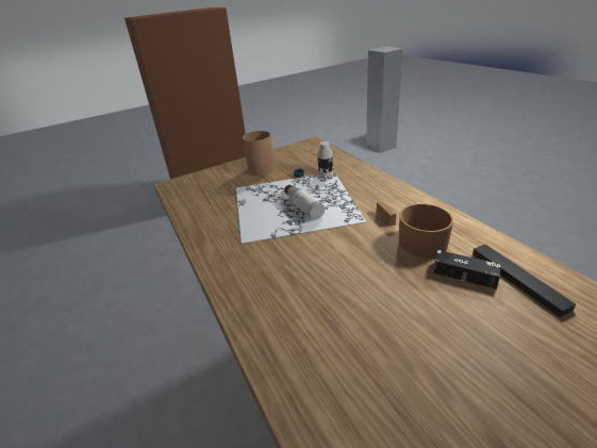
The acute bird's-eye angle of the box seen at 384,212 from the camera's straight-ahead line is 15 deg.
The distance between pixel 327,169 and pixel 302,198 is 22.2 cm.
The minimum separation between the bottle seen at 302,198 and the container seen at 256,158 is 18.1 cm.
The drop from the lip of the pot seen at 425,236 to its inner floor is 7.3 cm.
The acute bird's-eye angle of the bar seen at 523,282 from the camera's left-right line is 66 deg.
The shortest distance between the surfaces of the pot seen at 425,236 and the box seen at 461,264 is 1.2 cm.
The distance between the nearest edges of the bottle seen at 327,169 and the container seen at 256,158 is 16.4 cm.
